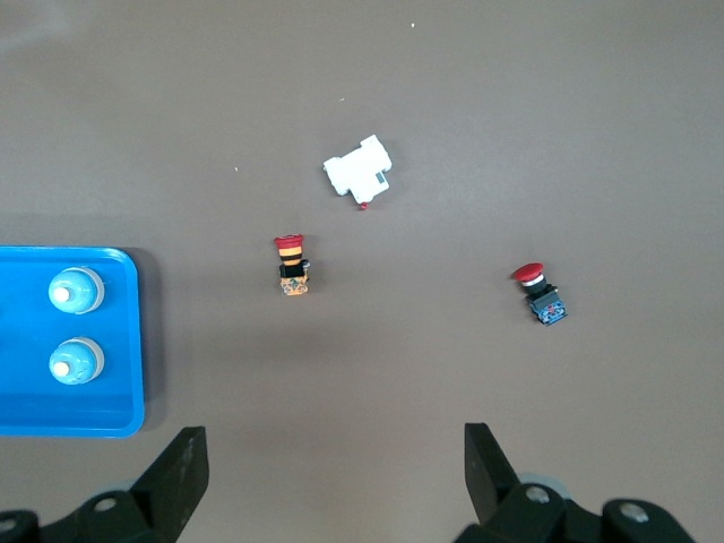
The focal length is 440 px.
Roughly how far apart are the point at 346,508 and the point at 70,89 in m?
0.692

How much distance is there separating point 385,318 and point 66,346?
1.413ft

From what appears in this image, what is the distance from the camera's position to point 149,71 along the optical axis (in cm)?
56.6

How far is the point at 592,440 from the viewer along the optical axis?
612 millimetres

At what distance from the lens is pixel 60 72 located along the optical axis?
569 mm

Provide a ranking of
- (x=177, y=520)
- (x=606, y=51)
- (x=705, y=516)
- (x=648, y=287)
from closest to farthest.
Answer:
(x=177, y=520) → (x=606, y=51) → (x=648, y=287) → (x=705, y=516)

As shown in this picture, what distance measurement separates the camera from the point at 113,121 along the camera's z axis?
1.887 ft

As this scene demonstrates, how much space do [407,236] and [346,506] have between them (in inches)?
15.79

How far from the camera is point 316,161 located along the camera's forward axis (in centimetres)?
57.5

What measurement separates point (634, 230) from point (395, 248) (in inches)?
12.45

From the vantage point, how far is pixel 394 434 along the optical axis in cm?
62.0

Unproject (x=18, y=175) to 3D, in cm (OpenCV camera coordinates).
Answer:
(-46.9, -13.2, 58.8)

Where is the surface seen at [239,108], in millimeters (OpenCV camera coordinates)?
(-164, -216, 569)

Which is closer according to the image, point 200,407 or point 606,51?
point 606,51

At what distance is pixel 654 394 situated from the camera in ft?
1.973

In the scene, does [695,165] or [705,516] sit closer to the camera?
[695,165]

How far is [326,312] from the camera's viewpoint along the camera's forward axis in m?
0.600
